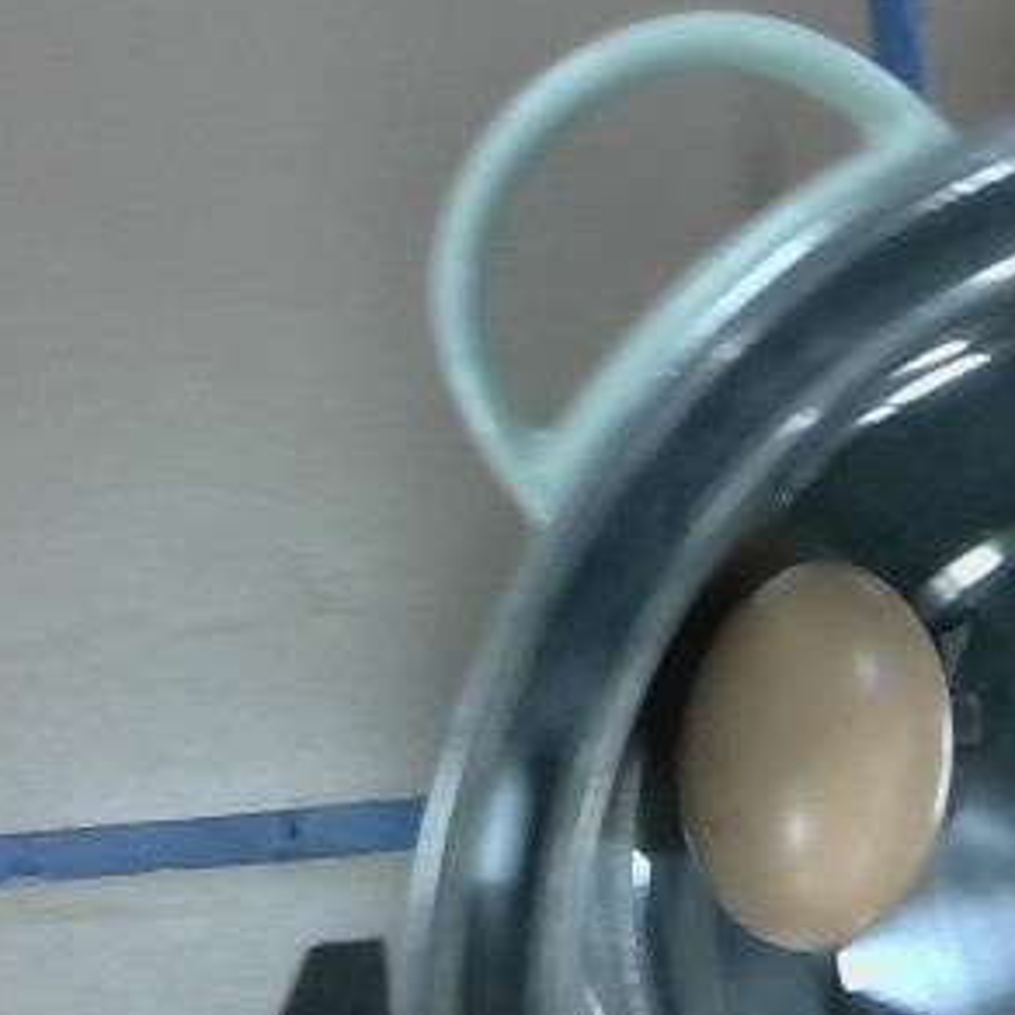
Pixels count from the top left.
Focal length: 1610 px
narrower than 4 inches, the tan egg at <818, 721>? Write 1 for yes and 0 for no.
1

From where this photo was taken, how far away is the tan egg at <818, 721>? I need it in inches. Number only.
9.6

